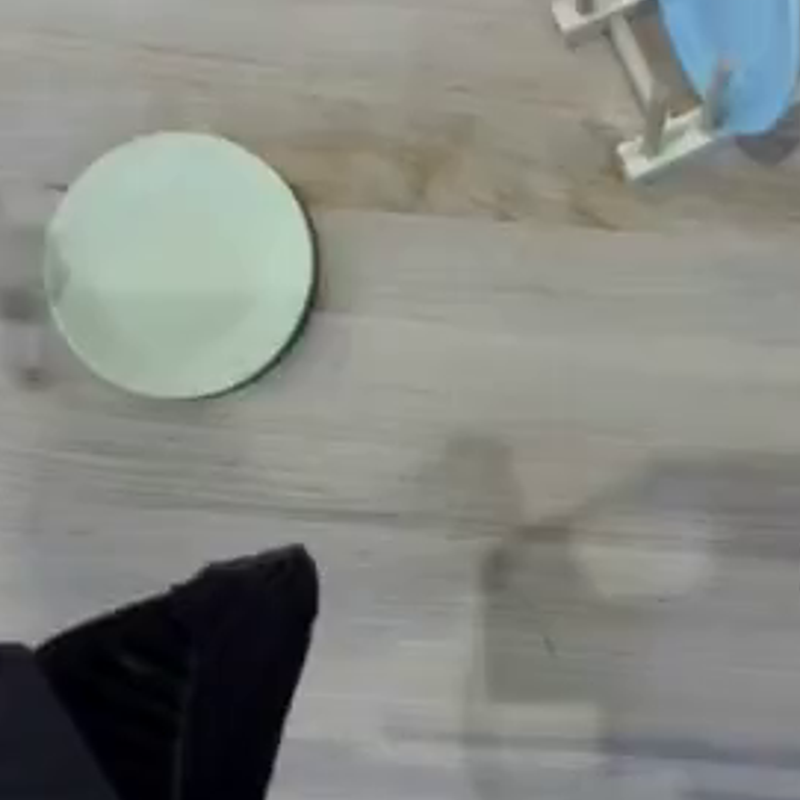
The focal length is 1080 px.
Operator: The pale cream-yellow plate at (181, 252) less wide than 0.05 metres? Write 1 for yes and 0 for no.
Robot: 0
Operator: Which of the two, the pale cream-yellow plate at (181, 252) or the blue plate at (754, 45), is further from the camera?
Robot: Depth comparison of the pale cream-yellow plate at (181, 252) and the blue plate at (754, 45): the farther is the pale cream-yellow plate.
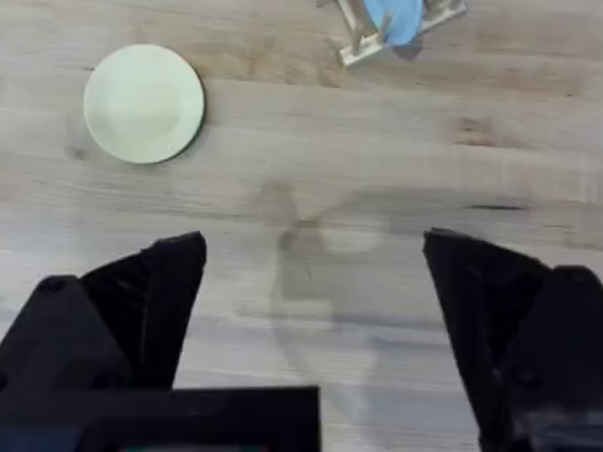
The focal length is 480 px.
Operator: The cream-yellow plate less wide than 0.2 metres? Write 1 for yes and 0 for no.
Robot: 1
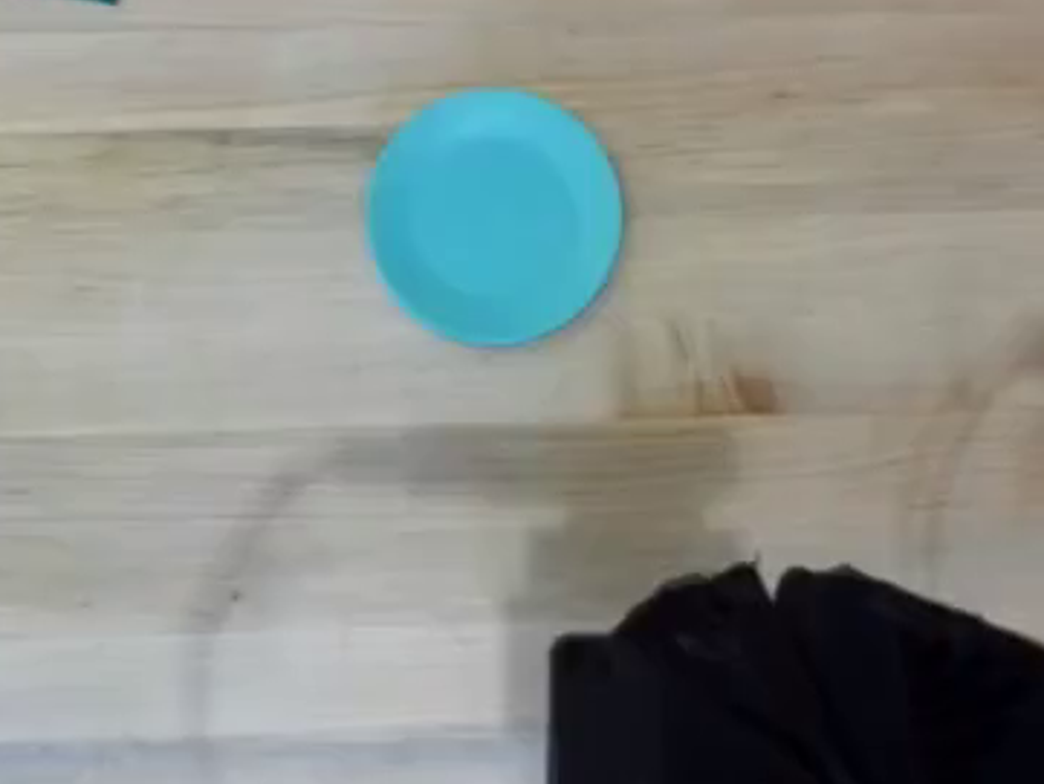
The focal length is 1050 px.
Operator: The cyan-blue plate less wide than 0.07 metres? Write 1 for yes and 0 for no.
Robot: 0
